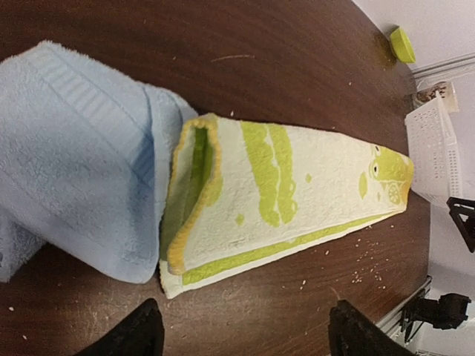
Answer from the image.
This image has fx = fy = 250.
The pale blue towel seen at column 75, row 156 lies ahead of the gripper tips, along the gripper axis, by 38 millimeters.
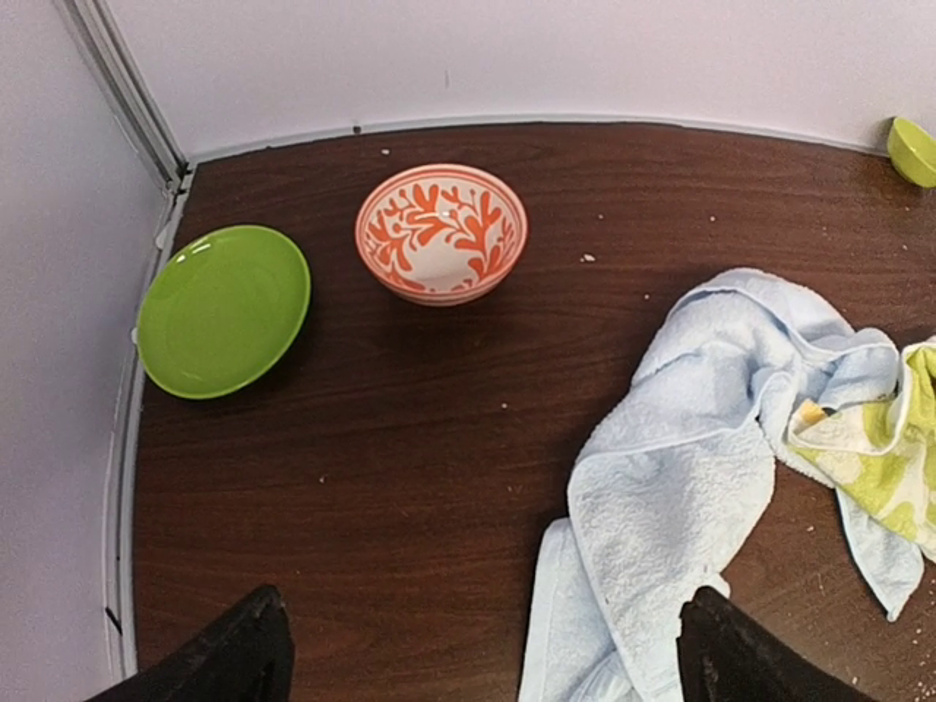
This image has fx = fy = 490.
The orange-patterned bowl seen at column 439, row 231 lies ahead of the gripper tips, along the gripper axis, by 311 millimeters.
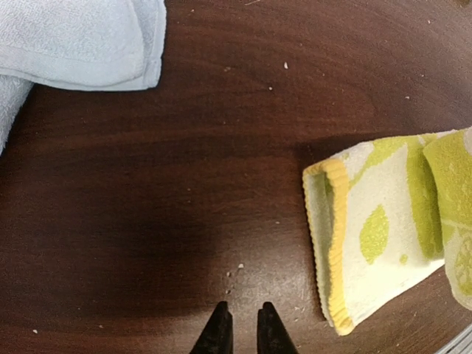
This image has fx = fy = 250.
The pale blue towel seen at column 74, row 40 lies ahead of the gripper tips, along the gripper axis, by 52 millimeters.
